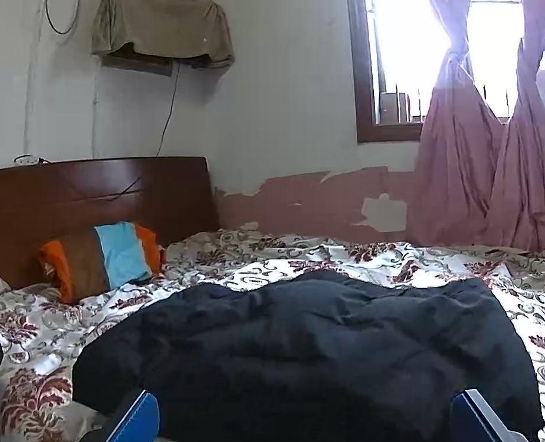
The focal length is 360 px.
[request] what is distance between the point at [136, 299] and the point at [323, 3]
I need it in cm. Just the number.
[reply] 157.4
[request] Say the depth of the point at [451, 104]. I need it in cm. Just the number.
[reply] 123.9
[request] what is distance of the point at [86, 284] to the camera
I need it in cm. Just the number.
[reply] 111.4
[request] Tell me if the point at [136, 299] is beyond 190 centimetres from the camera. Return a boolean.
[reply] False
